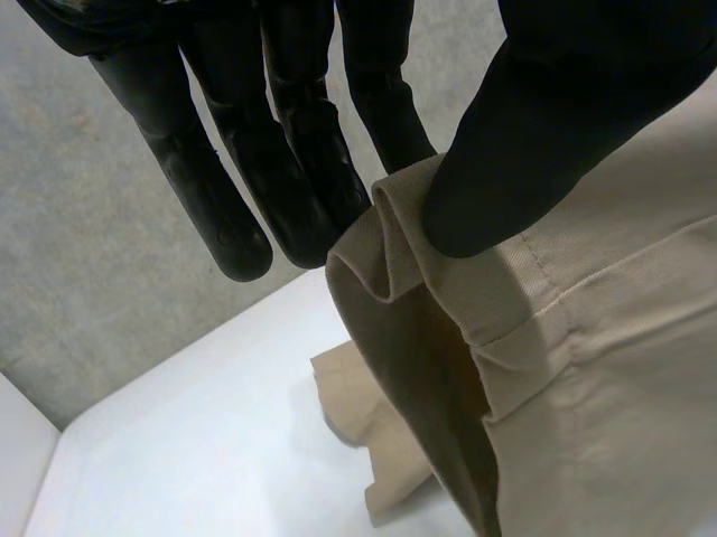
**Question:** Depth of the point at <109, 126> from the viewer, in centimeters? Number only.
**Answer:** 69.3

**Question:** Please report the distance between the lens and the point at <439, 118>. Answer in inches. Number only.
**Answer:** 36.7

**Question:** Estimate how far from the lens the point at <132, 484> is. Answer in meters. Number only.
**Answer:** 0.516

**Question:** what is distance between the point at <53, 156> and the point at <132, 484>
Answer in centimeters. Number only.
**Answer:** 50.5

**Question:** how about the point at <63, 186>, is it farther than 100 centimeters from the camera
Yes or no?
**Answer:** no

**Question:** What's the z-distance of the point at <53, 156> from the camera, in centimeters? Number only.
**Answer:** 67.4

